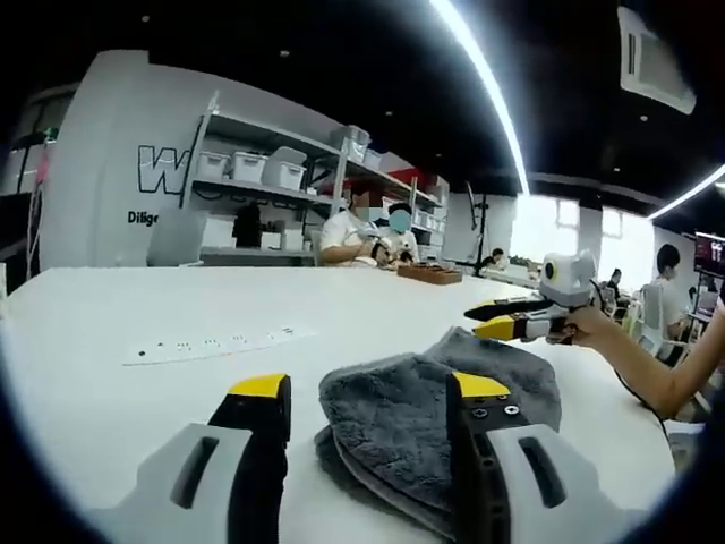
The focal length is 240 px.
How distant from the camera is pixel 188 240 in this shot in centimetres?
120.9

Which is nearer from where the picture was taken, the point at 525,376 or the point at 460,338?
the point at 525,376

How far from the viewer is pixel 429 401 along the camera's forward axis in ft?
0.523

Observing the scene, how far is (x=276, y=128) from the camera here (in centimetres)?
173.9

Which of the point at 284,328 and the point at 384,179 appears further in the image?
the point at 384,179

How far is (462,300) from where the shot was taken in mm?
775

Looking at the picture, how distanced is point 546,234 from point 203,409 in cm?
614.7

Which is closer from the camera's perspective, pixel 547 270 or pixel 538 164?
pixel 547 270

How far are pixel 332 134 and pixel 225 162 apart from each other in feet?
4.914

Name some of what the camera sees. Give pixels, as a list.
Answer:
- white table (136, 306)

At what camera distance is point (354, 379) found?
0.486 ft

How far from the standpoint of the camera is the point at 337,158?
2434 mm

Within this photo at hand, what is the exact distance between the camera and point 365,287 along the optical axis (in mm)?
782

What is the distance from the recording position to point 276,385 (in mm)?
88

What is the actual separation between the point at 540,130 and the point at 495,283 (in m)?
3.060

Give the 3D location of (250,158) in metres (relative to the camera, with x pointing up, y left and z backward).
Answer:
(0.926, 0.943, -1.632)

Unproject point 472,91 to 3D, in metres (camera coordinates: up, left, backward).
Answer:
(2.186, -1.287, -2.076)

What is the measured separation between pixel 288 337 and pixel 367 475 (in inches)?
10.18
